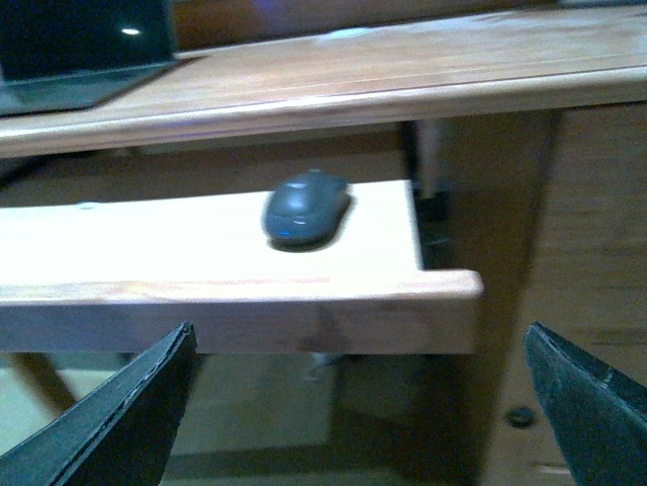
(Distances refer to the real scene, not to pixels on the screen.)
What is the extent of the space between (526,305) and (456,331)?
274 mm

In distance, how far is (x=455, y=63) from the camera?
39.3cm

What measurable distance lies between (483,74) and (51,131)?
399 mm

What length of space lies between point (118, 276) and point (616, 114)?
0.414 meters

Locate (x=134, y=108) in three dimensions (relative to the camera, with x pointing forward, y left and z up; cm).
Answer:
(39.7, 18.7, 13.8)

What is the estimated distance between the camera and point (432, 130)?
1.169 ft

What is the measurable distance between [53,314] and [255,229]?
150mm

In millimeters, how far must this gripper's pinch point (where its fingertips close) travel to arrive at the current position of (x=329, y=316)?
134

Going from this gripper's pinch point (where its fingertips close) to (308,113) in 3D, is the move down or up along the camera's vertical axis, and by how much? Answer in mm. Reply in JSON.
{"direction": "up", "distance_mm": 137}

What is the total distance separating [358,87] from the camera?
1.159 feet

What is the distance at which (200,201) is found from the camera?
38.5cm

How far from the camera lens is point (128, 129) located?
14.47 inches

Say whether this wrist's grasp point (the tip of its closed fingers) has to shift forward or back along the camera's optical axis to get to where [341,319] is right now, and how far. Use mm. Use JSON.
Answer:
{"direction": "forward", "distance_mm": 133}

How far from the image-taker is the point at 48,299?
0.249 meters

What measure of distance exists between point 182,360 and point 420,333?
171 millimetres

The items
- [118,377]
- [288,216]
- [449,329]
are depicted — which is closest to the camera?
[118,377]

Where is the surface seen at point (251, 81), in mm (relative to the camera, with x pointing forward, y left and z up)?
(439, 79, 182)

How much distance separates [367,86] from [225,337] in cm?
24.4

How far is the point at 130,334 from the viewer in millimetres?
255

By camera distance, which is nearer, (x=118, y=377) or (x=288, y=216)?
(x=118, y=377)

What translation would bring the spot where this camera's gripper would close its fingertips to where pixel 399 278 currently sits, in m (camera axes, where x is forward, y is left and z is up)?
(0.134, -0.036, 0.004)

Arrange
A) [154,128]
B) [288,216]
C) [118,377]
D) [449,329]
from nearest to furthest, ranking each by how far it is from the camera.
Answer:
[118,377]
[449,329]
[288,216]
[154,128]

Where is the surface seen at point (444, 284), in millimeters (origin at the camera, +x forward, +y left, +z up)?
(228, -68, -20)

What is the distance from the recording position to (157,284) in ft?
0.816

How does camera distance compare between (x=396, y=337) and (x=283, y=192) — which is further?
(x=283, y=192)

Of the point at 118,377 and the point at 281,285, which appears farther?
the point at 281,285

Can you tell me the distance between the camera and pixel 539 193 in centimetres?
38.9
